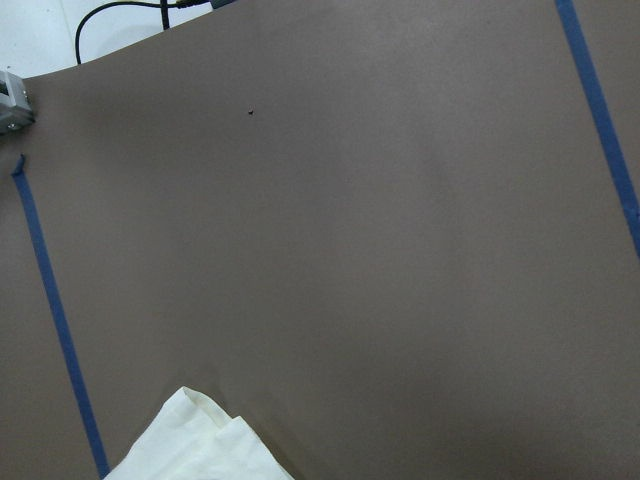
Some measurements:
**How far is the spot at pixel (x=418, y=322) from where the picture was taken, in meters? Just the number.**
0.306

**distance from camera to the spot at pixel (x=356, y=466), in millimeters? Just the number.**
311

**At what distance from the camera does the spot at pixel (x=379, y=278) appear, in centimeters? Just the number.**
31.0

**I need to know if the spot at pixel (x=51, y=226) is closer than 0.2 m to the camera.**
no

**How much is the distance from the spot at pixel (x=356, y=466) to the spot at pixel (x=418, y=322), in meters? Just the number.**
0.106

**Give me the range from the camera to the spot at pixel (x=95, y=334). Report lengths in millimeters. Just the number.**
340

